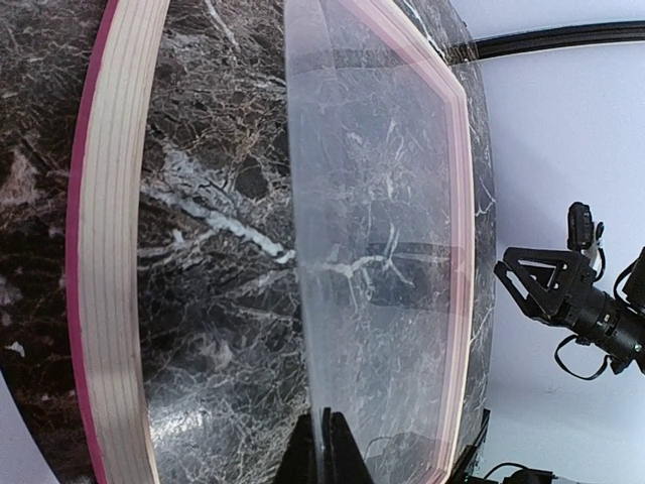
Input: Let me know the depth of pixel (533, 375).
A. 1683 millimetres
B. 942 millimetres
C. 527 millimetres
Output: C.
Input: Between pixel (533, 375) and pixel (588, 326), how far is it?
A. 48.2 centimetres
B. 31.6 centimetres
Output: B.
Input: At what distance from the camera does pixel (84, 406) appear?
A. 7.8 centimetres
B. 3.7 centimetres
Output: A.
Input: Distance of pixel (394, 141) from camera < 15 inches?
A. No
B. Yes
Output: B.
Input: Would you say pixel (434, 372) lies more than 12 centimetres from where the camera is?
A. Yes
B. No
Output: A.
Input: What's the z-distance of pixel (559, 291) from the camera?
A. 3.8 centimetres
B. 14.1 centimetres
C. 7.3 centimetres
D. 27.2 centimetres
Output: D.
